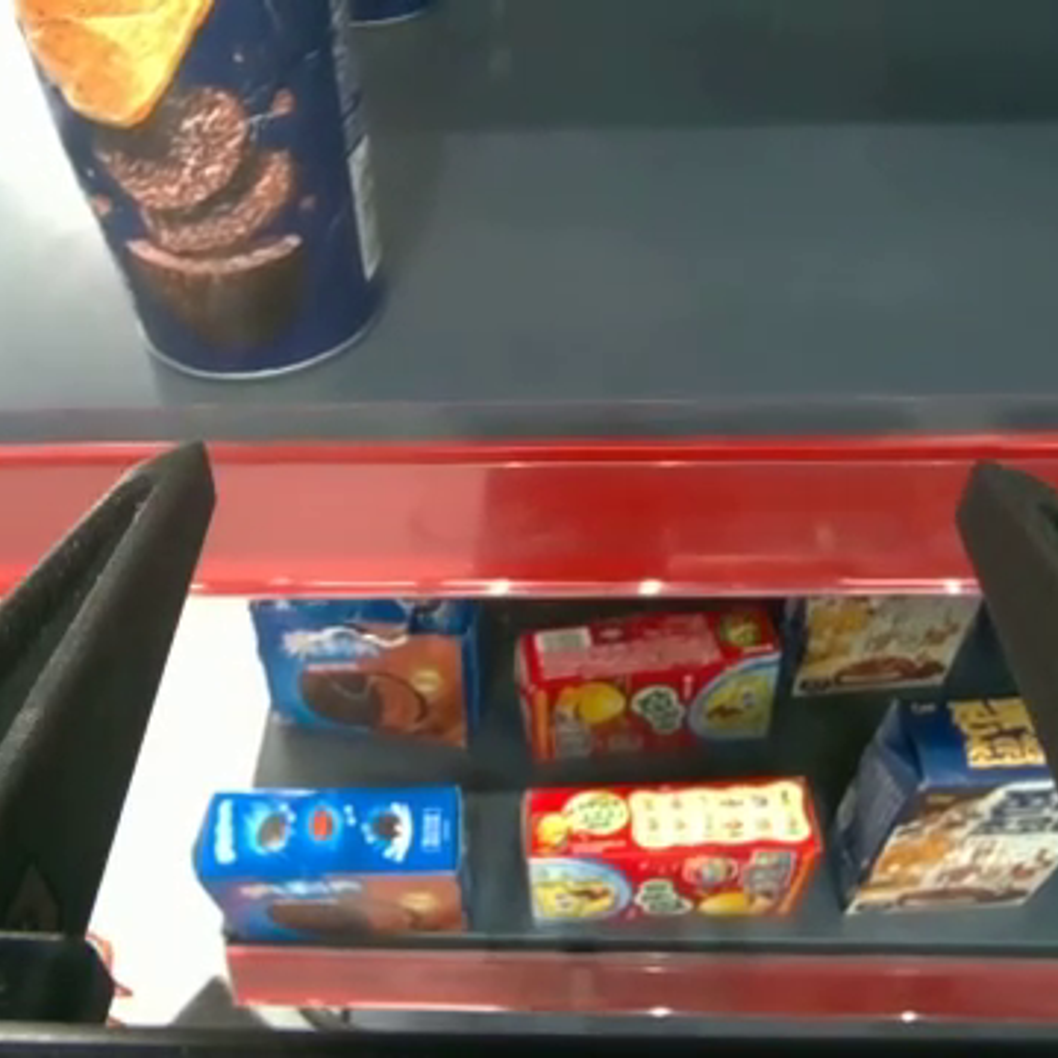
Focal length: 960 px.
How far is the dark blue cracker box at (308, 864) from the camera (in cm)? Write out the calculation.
True size ≈ 13.5 cm
Endpoints: (195, 867), (462, 862)
Size in pixels = √((462 − 195)² + (867 − 862)²) = 267 px
Depth = focal length × true size / size in pixels = 960 × 13.5 / 267 = 48.5 cm
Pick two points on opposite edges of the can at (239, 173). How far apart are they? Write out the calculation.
True size ≈ 6.1 cm
Endpoints: (87, 196), (369, 154)
Size in pixels = √((369 − 87)² + (196 − 154)²) = 285 px
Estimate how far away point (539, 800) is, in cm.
49.8
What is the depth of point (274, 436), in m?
0.222
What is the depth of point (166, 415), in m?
0.222
